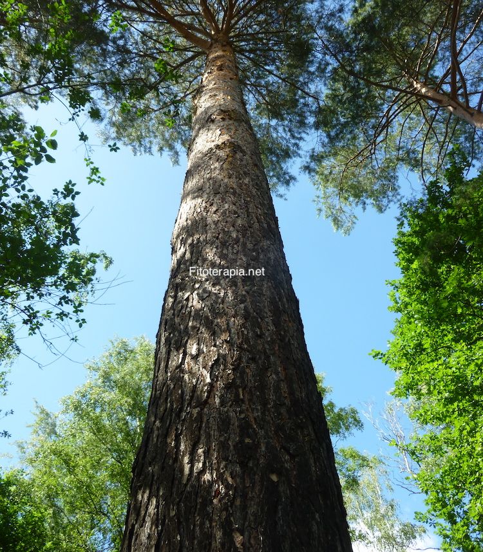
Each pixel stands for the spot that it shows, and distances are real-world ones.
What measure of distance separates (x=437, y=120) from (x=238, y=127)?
377 inches

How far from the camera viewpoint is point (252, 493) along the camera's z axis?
1.09 m

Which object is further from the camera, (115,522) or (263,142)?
(263,142)

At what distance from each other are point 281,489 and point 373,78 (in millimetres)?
10518

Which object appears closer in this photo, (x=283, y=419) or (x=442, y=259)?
(x=283, y=419)

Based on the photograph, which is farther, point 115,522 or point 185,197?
point 115,522

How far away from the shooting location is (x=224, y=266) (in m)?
1.87

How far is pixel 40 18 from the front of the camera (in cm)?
677

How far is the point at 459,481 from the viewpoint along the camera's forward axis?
5250 millimetres

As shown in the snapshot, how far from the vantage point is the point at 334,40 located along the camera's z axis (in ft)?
27.6

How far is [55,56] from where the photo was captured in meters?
4.25

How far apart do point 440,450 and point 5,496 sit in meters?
7.47

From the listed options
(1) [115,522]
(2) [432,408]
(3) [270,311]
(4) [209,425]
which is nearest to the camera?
(4) [209,425]

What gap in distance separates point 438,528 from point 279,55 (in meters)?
9.73

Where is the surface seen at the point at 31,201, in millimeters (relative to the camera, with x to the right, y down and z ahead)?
(-2886, -1030, 5043)

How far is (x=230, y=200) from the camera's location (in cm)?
237

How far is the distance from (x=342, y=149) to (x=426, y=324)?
5.89 metres

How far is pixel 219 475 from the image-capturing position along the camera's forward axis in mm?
1146

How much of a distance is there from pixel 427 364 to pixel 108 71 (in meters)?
8.61

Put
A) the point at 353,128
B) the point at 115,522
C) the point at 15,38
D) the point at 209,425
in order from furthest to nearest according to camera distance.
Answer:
the point at 353,128, the point at 115,522, the point at 15,38, the point at 209,425

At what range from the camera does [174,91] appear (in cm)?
969

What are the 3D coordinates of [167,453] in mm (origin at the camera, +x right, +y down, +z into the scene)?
(-257, 616, 1271)

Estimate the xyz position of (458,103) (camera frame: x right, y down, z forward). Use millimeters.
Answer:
(4555, -3610, 7699)
